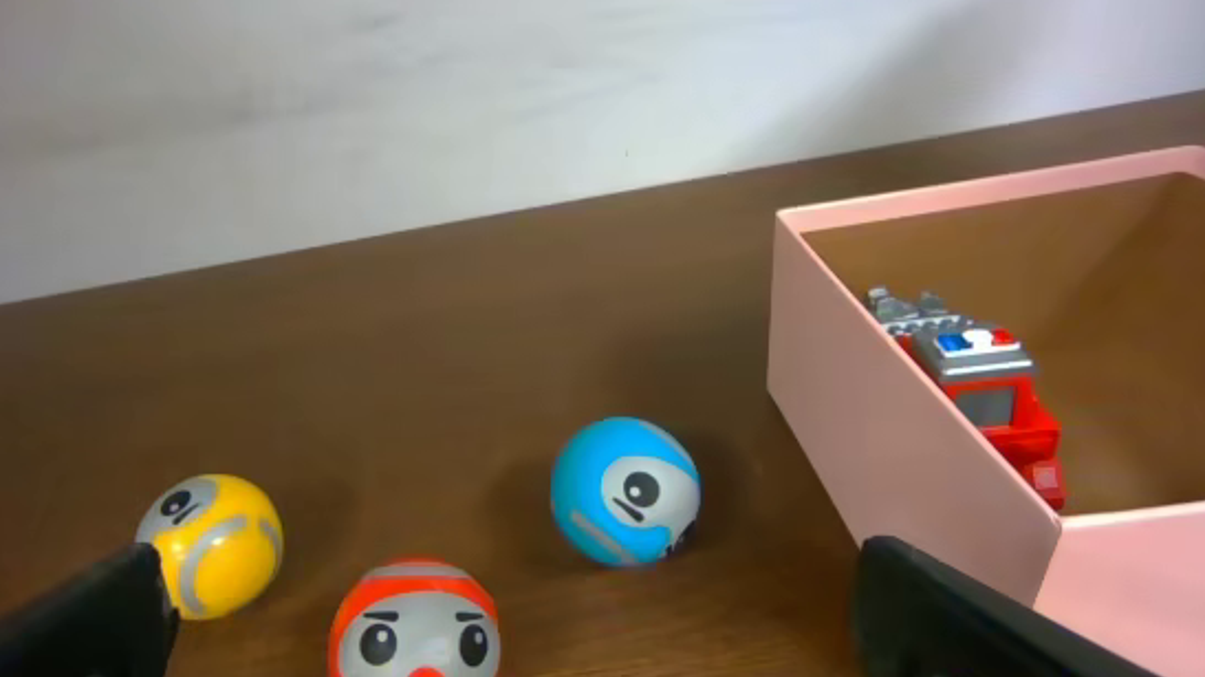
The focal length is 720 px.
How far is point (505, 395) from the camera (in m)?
0.41
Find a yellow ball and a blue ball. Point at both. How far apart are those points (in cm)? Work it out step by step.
Yellow ball: at (210, 525), depth ≈ 27.6 cm
Blue ball: at (626, 488), depth ≈ 26.3 cm
Offset across the image ≈ 16.0 cm
Depth offset = 27.6 − 26.3 = 1.3 cm
Total distance = √(offset across the image² + depth offset²) = √(16.0² + 1.3²) = 16.1 cm
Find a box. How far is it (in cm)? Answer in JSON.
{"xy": [1067, 250], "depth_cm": 33.2}
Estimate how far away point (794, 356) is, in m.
0.32
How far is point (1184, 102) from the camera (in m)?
0.59
